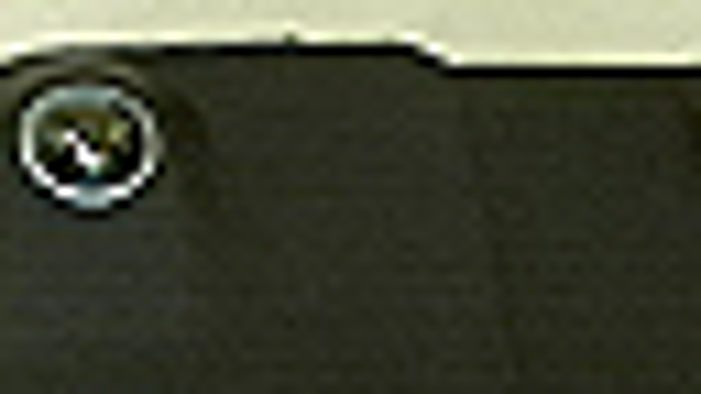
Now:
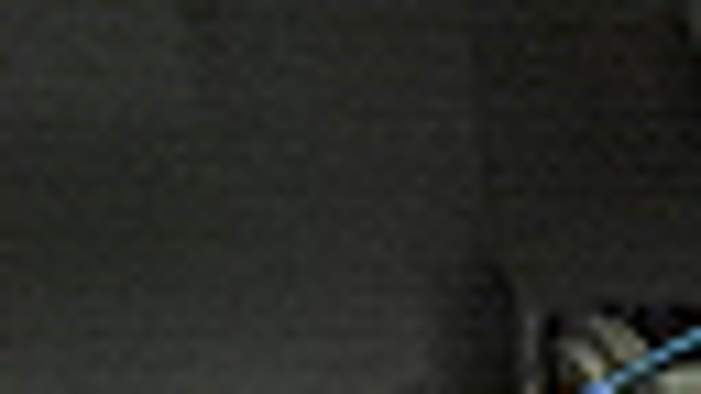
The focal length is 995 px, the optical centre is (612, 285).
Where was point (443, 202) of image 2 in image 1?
[472, 375]
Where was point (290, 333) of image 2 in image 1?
out of view
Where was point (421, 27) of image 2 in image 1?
[428, 201]
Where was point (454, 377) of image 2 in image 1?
out of view
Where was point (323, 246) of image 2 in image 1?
out of view
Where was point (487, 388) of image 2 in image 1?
out of view
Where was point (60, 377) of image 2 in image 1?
out of view
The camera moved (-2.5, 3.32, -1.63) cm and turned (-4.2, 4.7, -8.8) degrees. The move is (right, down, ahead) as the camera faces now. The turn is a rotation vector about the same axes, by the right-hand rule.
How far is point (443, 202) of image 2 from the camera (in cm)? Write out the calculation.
Same point in image 1: (472, 375)
Lens distortion: small
With the camera's turn undone = (472, 375) rotated by (4.2, -4.7, 8.8) degrees = (382, 274)
Disparity in y = 274 − 202 = 72 px
Pixels from centre = 274 − 285 = -11 px
Depth = (focal length × move down − pixels from centre × move ahead) ÷ disparity = (995 × 3.32 − (-11) × (-1.63)) ÷ 72 = (3303.4 − 17.93) ÷ 72 = 3285.47 ÷ 72 = 45.6 cm
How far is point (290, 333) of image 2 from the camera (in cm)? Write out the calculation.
Same point in image 1: out of view, so can't triangulate
Depth by eye ≈ 41.9 cm
